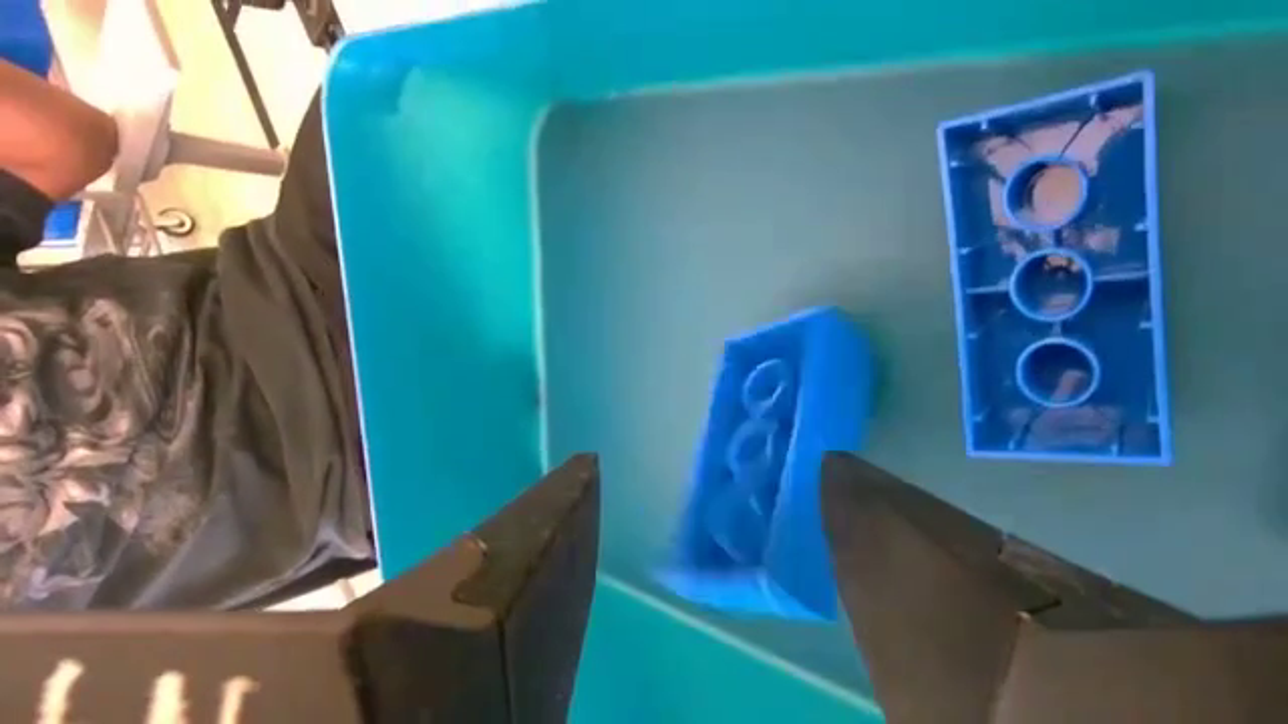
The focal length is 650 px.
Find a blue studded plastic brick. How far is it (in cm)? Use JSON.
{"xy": [1049, 159], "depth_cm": 11.2}
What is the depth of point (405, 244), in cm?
19.6
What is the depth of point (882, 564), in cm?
8.2
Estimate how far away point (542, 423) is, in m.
0.247
